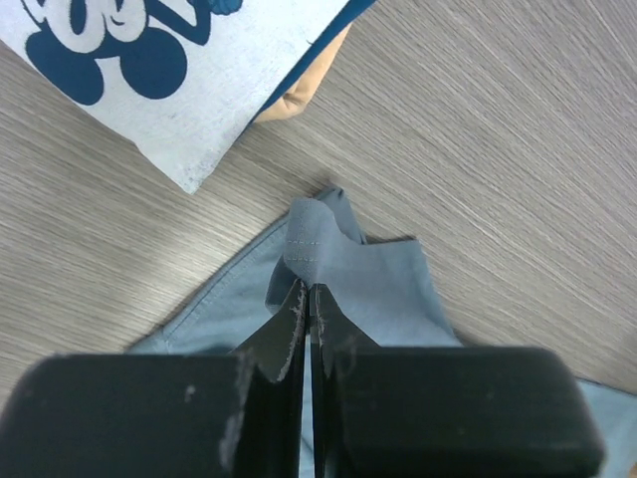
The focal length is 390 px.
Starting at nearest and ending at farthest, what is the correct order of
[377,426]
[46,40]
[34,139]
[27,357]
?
1. [377,426]
2. [46,40]
3. [34,139]
4. [27,357]

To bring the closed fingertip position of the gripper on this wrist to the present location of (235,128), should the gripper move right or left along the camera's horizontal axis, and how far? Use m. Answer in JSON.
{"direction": "left", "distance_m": 0.034}

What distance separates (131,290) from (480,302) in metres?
0.275

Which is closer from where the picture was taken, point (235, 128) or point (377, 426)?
point (377, 426)

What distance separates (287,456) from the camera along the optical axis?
0.222 ft

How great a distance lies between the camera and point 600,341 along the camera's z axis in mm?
405

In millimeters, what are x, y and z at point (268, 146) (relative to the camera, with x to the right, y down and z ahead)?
(-32, -59, 244)

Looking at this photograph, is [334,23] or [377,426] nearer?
[377,426]

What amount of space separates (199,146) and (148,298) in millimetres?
126

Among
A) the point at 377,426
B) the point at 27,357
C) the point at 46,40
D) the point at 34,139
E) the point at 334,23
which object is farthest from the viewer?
the point at 27,357

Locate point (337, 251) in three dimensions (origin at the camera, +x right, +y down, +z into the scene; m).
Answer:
(0.013, 0.007, 0.273)

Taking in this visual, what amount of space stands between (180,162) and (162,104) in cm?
2.6

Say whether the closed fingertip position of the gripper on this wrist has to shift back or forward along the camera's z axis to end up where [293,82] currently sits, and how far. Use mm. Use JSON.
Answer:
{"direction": "forward", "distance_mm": 40}

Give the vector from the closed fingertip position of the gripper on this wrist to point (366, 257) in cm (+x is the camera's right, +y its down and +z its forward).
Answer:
(3.8, -0.6, 13.7)

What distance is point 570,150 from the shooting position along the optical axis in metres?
0.313

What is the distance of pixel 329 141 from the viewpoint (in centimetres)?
25.4

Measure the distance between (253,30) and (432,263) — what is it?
0.218m

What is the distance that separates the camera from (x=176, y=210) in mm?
241

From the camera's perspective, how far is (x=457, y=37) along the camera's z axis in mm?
256

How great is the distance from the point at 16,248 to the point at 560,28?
0.383 metres

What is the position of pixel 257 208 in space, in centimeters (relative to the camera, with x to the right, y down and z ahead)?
(-4.0, -2.1, 25.5)

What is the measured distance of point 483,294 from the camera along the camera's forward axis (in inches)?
13.22

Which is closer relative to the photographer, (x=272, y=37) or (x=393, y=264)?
(x=272, y=37)

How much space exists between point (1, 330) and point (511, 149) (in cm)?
36.6

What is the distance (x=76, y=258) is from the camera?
23.3 cm

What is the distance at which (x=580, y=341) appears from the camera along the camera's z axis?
396mm

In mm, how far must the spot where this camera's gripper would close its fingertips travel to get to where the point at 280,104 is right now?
103
